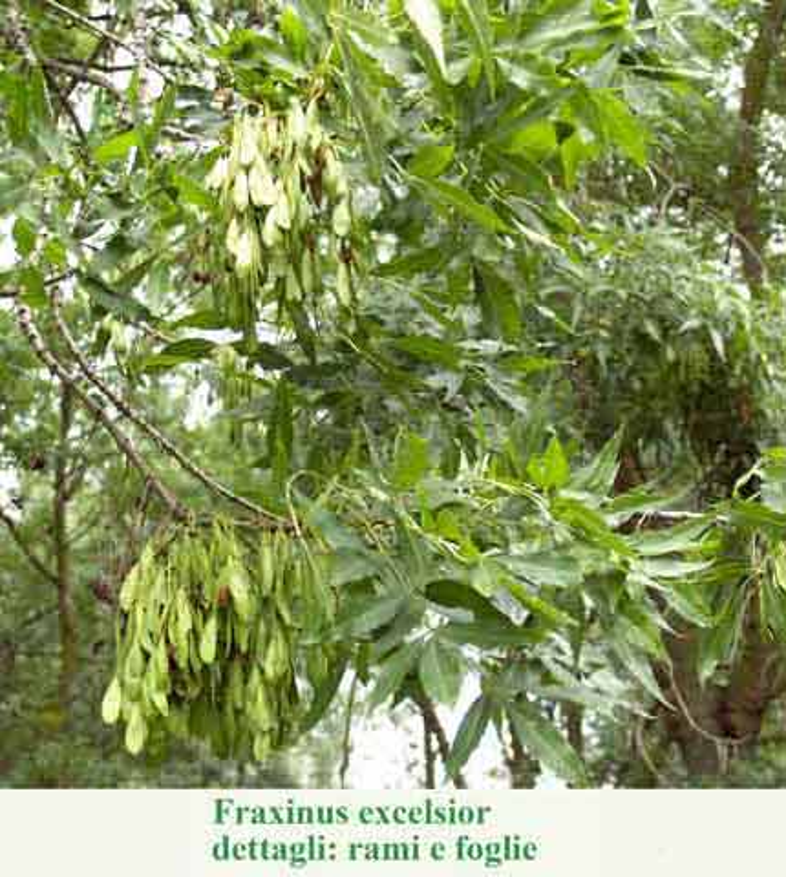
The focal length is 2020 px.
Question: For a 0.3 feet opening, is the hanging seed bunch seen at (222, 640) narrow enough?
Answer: no

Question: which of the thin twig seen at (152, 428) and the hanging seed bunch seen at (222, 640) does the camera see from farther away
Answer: the thin twig

